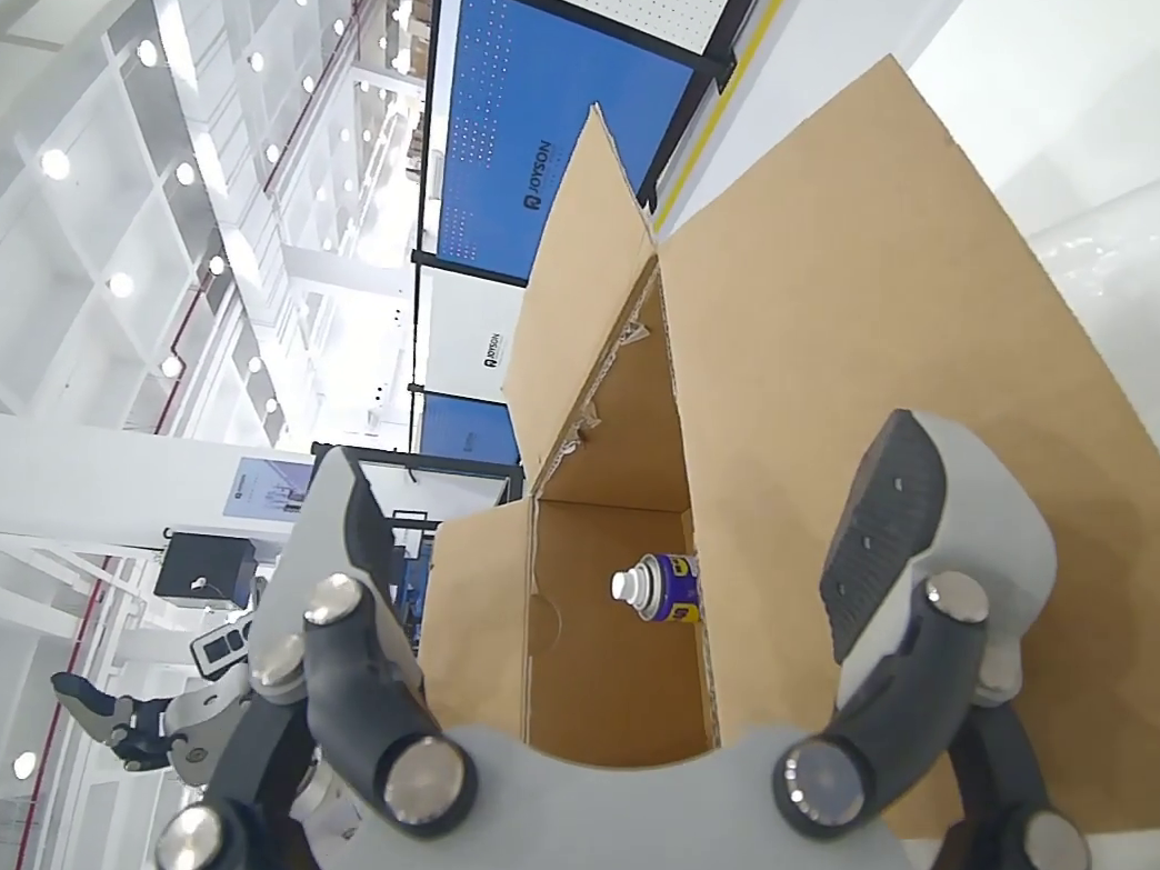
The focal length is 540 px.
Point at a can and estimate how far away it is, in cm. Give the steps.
Pixel: (656, 583)
Opposite edges: (656, 555), (656, 622)
Apparent size = 622 - 555 = 67 px
Physical size ≈ 4.1 cm
Depth = focal length * physical size / apparent size = 540 * 4.1 / 67 = 33.0 cm
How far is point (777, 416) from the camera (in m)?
0.171
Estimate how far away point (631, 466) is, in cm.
44.3
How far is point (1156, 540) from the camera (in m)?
0.096
